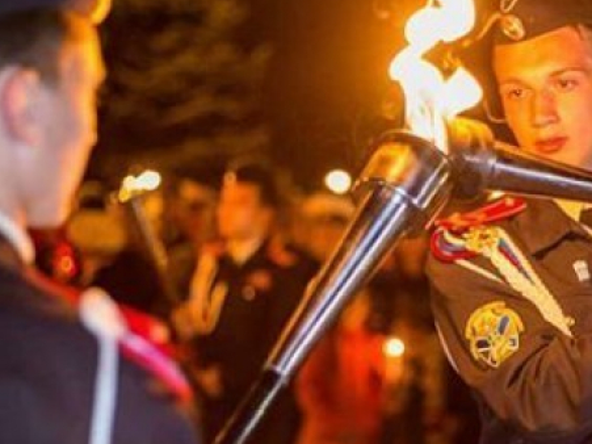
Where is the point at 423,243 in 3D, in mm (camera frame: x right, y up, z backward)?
(752, -128, -9411)

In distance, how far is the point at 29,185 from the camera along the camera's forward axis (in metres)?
2.16

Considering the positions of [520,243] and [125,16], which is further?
[125,16]

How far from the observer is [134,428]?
6.52 feet

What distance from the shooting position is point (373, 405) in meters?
9.69

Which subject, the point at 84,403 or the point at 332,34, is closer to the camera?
the point at 84,403

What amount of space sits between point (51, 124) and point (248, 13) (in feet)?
119

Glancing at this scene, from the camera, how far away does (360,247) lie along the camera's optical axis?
3.00m

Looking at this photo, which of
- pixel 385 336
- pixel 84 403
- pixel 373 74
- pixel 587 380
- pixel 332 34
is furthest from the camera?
pixel 332 34

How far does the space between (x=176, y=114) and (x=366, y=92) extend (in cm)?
2454

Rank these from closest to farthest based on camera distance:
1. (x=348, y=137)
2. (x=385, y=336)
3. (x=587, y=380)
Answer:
(x=587, y=380) < (x=348, y=137) < (x=385, y=336)

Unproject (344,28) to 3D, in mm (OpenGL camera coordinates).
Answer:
(1280, 5095, -42066)

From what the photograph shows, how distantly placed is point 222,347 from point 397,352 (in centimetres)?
203

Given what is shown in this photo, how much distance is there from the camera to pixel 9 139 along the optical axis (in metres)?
2.13

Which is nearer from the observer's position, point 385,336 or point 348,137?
point 348,137

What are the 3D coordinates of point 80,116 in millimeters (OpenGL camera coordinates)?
(-293, 144, -2193)

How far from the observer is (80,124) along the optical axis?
2.20 m

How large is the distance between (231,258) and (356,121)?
130 inches

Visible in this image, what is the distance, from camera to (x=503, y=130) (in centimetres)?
441

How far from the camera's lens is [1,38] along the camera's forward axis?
2119 millimetres

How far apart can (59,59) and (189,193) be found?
803 cm

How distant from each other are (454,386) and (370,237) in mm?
7020

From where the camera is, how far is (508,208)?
3.93 metres
